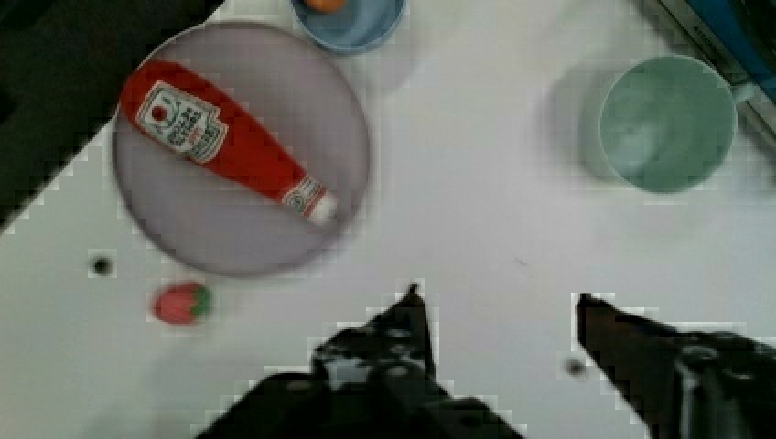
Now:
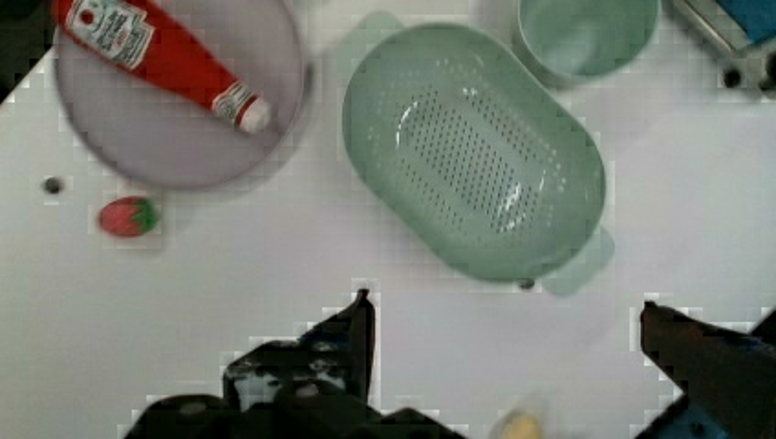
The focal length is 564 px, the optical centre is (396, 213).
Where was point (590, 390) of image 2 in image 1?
[504, 290]
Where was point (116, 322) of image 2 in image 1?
[33, 207]
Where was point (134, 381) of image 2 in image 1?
[48, 266]
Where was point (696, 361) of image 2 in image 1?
on the gripper
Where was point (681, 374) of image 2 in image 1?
on the gripper
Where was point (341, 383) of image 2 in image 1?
on the gripper
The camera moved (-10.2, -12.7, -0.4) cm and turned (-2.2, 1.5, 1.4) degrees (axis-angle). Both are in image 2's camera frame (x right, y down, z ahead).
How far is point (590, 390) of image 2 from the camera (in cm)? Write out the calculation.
In image 1: (504, 290)
Lens distortion: small
Corrected for the turn = (504, 290) rotated by (2.2, -1.5, -1.4) degrees = (490, 265)
Disparity in y = 265 − 390 = -125 px
Pixels from centre = 265 − 213 = 52 px
Depth = (focal length × move down − pixels from centre × move ahead) ÷ disparity = (564 × (-12.7) − 52 × (-0.4)) ÷ (-125) = (-7162.8 − (-20.8)) ÷ (-125) = -7142 ÷ (-125) = 57.1 cm
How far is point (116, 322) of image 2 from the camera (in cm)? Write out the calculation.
In image 1: (33, 207)
Lens distortion: small
Corrected for the turn = (33, 207) rotated by (2.2, -1.5, -1.4) degrees = (11, 194)
Disparity in y = 194 − 322 = -128 px
Pixels from centre = 194 − 213 = -19 px
Depth = (focal length × move down − pixels from centre × move ahead) ÷ disparity = (564 × (-12.7) − (-19) × (-0.4)) ÷ (-128) = (-7162.8 − 7.6) ÷ (-128) = -7170.4 ÷ (-128) = 56.0 cm
